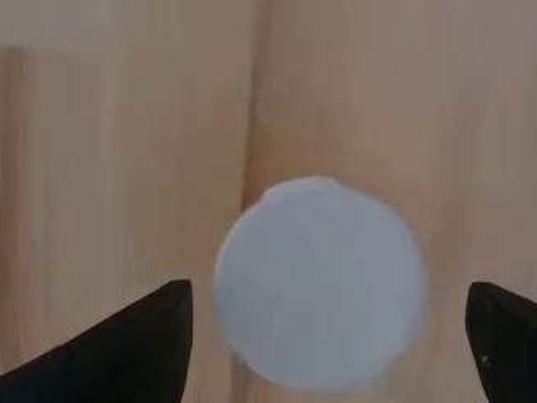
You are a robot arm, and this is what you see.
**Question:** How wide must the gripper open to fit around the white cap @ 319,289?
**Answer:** 44 mm

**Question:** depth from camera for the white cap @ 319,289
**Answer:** 109 mm

